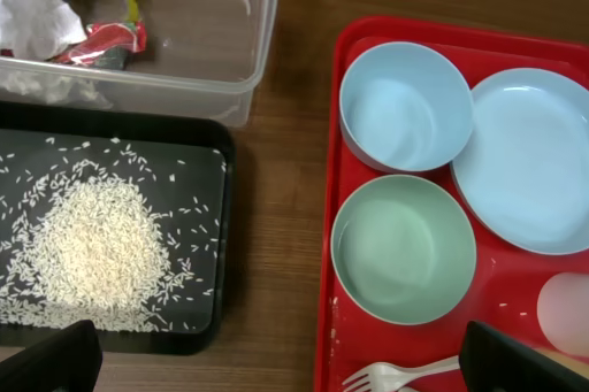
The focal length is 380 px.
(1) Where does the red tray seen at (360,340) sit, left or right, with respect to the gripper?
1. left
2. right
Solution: 2
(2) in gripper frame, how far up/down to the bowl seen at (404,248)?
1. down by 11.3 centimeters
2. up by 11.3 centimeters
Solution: 1
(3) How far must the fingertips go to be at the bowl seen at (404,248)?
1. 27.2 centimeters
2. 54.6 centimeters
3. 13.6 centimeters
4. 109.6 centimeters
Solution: 1
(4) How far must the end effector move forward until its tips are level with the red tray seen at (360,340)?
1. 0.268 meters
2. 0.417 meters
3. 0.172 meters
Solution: 3
